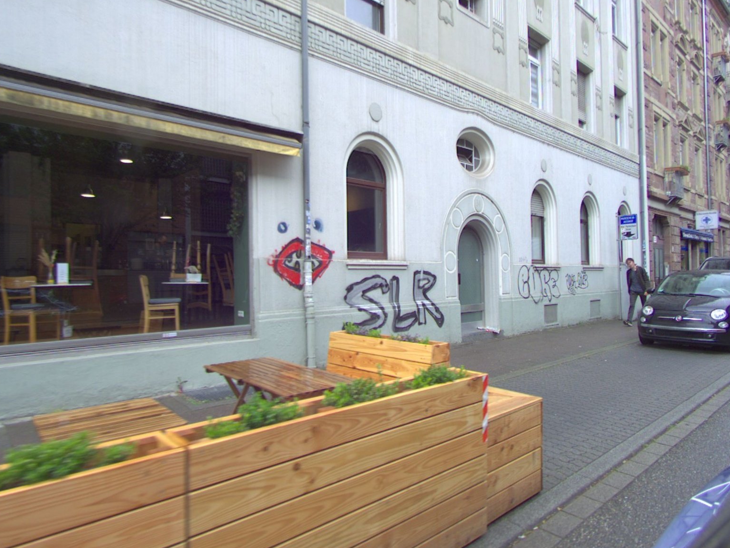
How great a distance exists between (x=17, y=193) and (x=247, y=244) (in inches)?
195

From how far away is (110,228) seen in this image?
1101 cm

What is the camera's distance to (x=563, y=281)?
42.4 feet

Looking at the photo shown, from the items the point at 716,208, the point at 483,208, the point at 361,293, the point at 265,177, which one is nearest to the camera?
the point at 265,177

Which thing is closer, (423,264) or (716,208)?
(423,264)

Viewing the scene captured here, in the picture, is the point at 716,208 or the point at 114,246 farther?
the point at 716,208

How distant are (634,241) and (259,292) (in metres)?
15.2

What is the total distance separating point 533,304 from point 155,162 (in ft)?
31.2

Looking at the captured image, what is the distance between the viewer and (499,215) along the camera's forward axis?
35.6ft

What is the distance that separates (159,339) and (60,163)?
230 inches

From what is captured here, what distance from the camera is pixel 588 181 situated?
46.8 feet

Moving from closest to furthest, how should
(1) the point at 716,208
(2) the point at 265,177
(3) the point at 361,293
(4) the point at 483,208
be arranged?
(2) the point at 265,177, (3) the point at 361,293, (4) the point at 483,208, (1) the point at 716,208

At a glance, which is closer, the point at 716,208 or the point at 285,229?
the point at 285,229

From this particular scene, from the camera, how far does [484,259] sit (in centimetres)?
1084

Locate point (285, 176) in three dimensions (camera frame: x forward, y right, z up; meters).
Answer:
(6.75, -1.17, 1.37)

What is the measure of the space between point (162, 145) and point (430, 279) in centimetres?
522

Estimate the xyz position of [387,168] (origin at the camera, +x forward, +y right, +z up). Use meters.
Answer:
(8.59, 0.39, 1.85)

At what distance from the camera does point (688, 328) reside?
9.15 m

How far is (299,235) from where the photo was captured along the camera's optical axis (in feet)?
22.7

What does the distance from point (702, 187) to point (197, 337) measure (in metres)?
26.4

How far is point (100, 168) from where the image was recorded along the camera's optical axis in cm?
951

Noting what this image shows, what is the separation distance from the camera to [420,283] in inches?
346

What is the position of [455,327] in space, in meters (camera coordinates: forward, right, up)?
(9.53, 1.79, -1.01)
